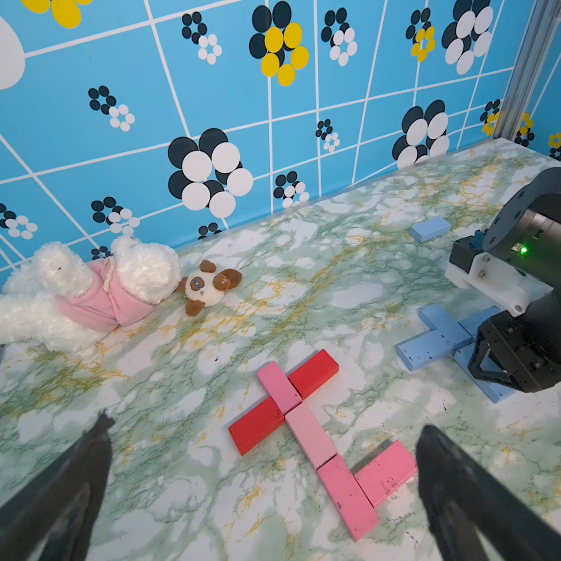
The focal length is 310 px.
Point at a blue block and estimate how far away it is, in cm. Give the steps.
Location: (431, 228)
Edge pixels: (412, 235), (448, 222)
Apparent size = sqrt((448 - 412)^2 + (235 - 222)^2) = 38 px
True size: about 6.8 cm
Distance from the camera = focal length * true size / apparent size = 310 * 6.8 / 38 = 55.5 cm
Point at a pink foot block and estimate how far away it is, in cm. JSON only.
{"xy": [390, 470], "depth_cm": 31.6}
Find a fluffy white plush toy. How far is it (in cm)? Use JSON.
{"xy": [63, 300], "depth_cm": 40.6}
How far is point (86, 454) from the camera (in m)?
0.085
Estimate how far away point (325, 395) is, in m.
0.390
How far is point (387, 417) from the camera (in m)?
0.363
